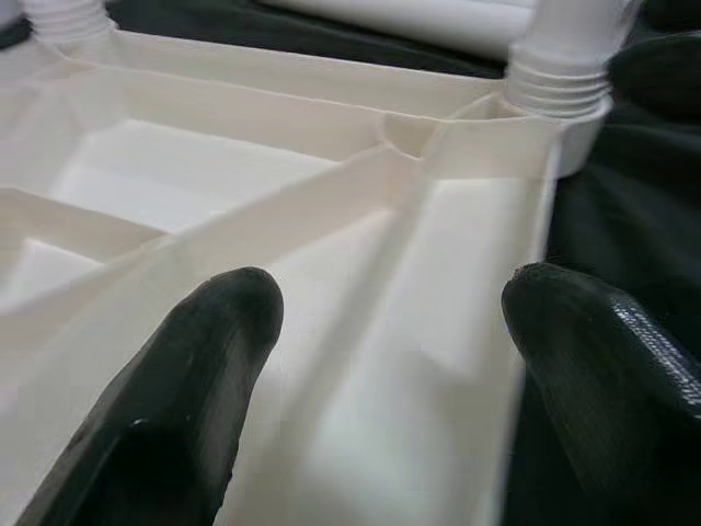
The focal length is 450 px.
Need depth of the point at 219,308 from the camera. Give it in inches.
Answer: 2.9in.
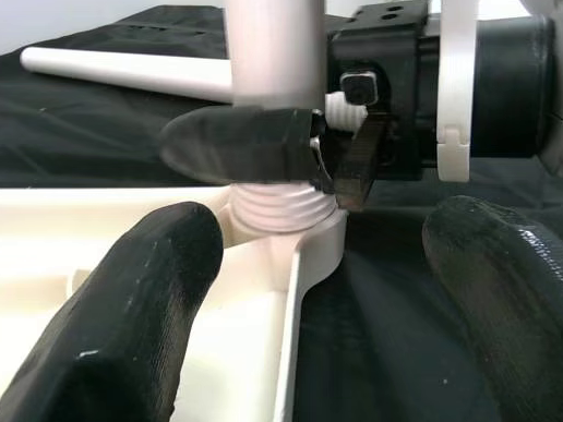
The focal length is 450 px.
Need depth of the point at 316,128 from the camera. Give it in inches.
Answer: 5.4in.
